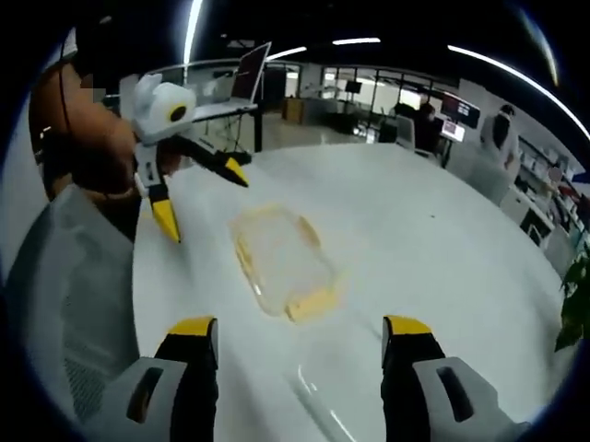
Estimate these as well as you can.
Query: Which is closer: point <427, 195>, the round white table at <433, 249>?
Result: The round white table at <433, 249>
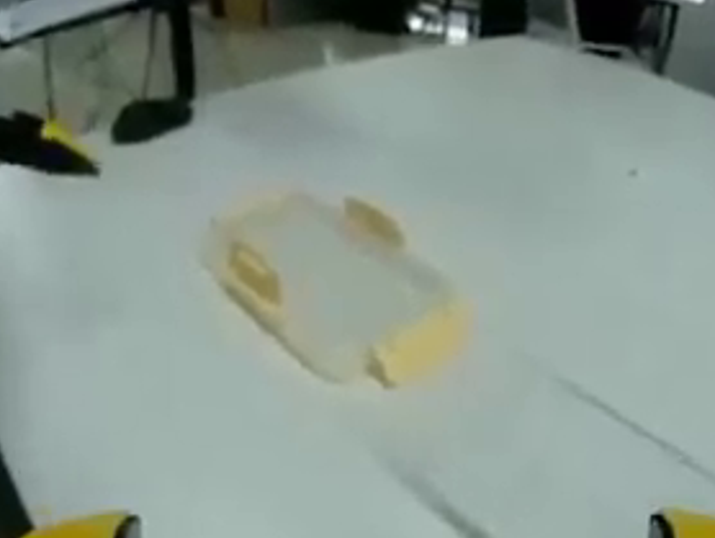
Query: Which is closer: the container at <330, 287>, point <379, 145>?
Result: The container at <330, 287>
